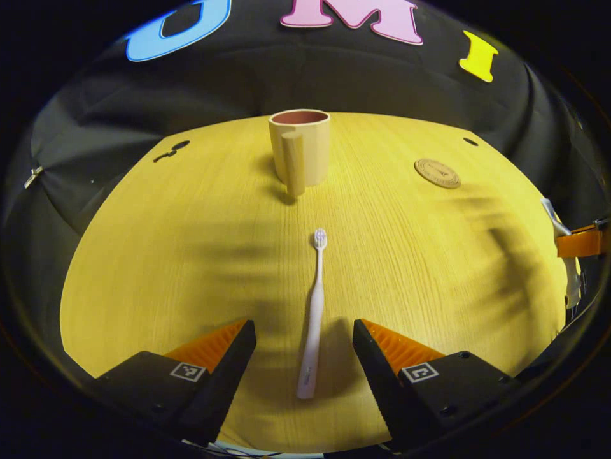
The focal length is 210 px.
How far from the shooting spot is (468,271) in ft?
0.552

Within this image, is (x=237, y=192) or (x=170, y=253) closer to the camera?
(x=170, y=253)

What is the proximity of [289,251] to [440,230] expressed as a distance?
0.597 ft

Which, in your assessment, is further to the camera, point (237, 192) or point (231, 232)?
point (237, 192)

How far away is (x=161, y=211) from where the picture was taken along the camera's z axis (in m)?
0.243

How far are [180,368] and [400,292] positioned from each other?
17.8cm

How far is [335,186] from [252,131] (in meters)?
0.296

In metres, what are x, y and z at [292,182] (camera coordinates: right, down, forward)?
(-0.014, -0.057, 0.214)

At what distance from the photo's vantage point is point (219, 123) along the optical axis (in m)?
0.481

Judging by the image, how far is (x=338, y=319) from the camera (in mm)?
151

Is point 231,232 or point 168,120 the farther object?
point 168,120

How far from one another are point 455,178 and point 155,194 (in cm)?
52.1

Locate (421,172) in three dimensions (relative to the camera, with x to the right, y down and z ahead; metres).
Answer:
(0.191, -0.108, 0.287)

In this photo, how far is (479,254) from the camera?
0.180m

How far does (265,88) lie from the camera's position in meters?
0.396

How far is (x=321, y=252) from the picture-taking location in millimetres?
194

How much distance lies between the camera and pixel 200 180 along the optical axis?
0.946 feet
